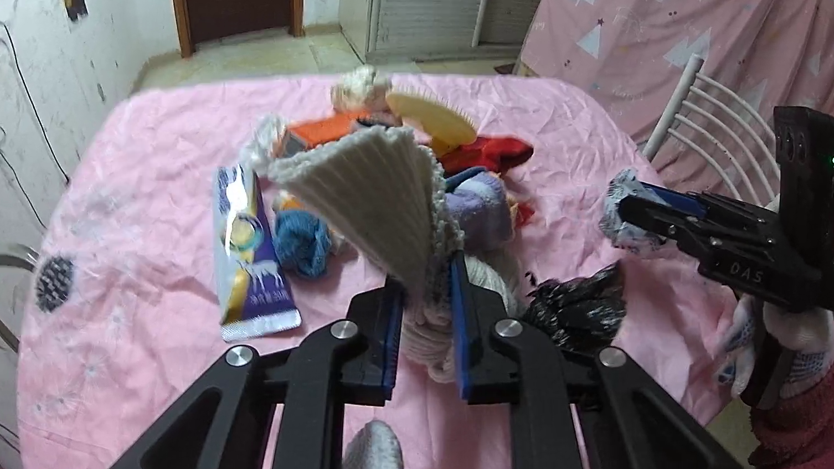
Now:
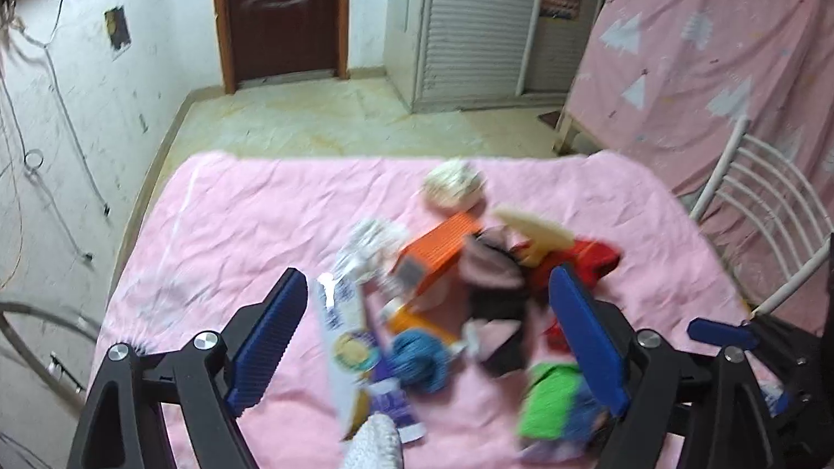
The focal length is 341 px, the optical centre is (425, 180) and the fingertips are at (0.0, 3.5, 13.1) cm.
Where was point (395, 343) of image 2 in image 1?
[276, 222]
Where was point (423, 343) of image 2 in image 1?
[298, 217]
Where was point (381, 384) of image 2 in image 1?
[260, 265]
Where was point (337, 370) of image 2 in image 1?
[221, 252]
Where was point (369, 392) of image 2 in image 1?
[248, 272]
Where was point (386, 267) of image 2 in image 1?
[279, 156]
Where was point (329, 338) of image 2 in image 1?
[219, 222]
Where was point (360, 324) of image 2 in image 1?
[248, 210]
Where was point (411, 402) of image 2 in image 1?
[293, 290]
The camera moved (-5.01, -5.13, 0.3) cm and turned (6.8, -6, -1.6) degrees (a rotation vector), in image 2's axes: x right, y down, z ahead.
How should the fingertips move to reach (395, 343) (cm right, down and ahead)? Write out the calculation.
Same point in image 1: (276, 222)
Lens distortion: too large to triangulate
Depth by eye ≈ 18.1 cm
Right of the camera ≈ -1.7 cm
Down from the camera ≈ 9.4 cm
Offset = (right, down, depth) - fingertips = (-1.7, 9.4, 18.1) - (0.0, 3.5, 13.1) = (-1.7, 5.9, 5.0) cm
Is that point where the fingertips would close? no
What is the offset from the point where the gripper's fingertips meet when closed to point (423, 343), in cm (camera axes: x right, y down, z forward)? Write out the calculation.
Same point in image 1: (298, 217)
Lens distortion: small
With the camera's turn undone = (298, 217) rotated by (-6.8, 6, 1.6) degrees = (334, 254)
Shift in x = 334 - 423 = -89 px
Pixels from centre = 334 - 425 = -91 px
Depth = (focal length · move right - pixels from centre · move ahead) / shift = (341 · (-5.01) - (-91) · 0.3) / (-89) = (-1708.41 - (-27.3)) / (-89) = -1681.11 / (-89) = 18.9 cm
Right of the camera ≈ -0.1 cm
Down from the camera ≈ 9.8 cm
Offset = (right, down, depth) - fingertips = (-0.1, 9.8, 18.9) - (0.0, 3.5, 13.1) = (-0.1, 6.3, 5.8) cm
Is that point where the fingertips would close? no
